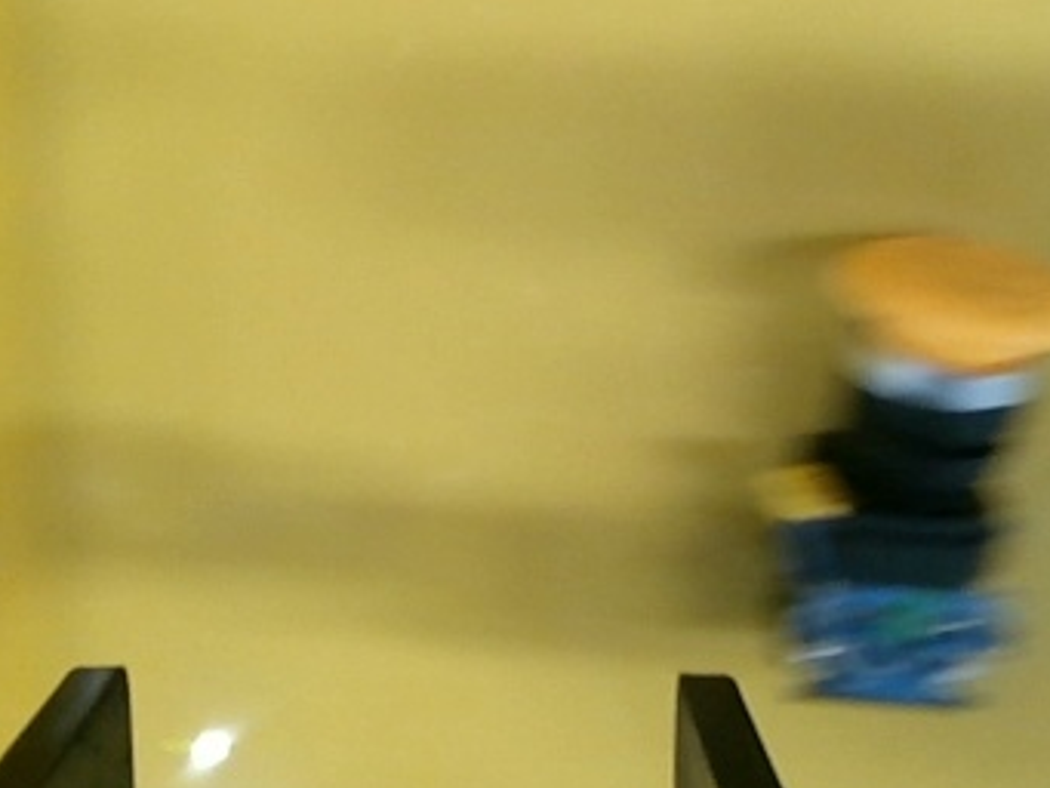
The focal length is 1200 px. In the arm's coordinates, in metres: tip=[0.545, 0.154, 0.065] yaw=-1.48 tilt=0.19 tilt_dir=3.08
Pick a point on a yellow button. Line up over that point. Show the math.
Yellow button: pixel (916, 472)
Where the gripper would land: (440, 501)
Offset right in the picture ≈ 0.079 m
Offset up in the picture ≈ 0.019 m
Picture right, in the arm's axes = (cos(yaw), sin(yaw)) = (cos(-1.48), sin(-1.48)) = (0.091, -0.996)
Picture up, in the arm's axes = (-sin(yaw), cos(yaw)) = (0.996, 0.091)
Move = offset right * picture right + offset up * picture up = 0.079 * (0.091, -0.996) + 0.019 * (0.996, 0.091) = (0.026, -0.077) m
Target = tip + move = (0.545, 0.154) + (0.026, -0.077) = (0.571, 0.077) m
Length of the move = sqrt(0.026^2 + (-0.077)^2) = 0.081 m
Lined up before the move (within 0.02 m)? 0.081 >= 0.02, so no
